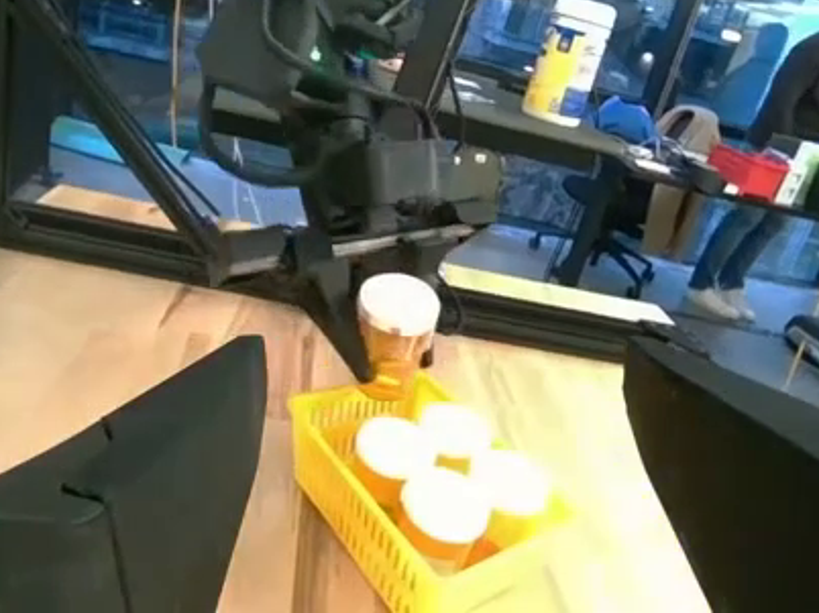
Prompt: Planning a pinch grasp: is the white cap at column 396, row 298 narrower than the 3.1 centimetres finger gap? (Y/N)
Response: N.

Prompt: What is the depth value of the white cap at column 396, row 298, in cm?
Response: Approx. 38.1 centimetres.

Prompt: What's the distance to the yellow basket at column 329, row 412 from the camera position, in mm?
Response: Approx. 408 millimetres.

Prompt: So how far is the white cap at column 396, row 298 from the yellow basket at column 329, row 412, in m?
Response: Approx. 0.088 metres.

